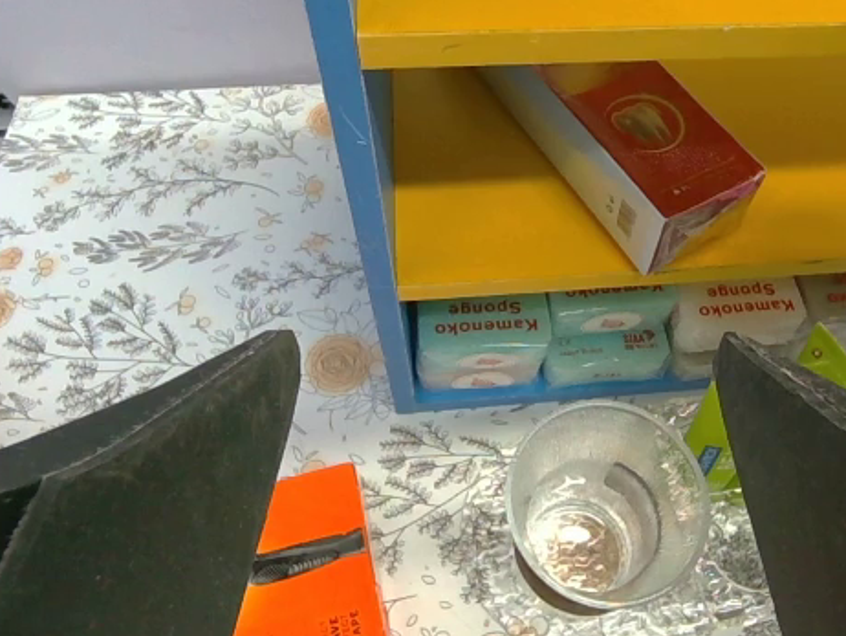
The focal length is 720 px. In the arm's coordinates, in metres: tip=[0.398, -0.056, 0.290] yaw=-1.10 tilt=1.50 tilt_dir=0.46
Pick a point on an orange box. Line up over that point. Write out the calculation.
Orange box: pixel (312, 624)
Where the gripper would land: (475, 604)
Error right in the image: about -0.077 m
Error up in the image: about -0.013 m
Image right, in the arm's axes = (cos(yaw), sin(yaw)) = (cos(-1.10), sin(-1.10)) = (0.454, -0.891)
Image up, in the arm's axes = (-sin(yaw), cos(yaw)) = (0.891, 0.454)
Move = error right * image right + error up * image up = -0.077 * (0.454, -0.891) + (-0.013) * (0.891, 0.454) = (-0.047, 0.063) m
New position = tip + move = (0.398, -0.056) + (-0.047, 0.063) = (0.351, 0.007) m
Distance to move = sqrt((-0.047)^2 + 0.063^2) = 0.079 m
Lined up before moving (within 0.02 m)? 0.079 >= 0.02, so no
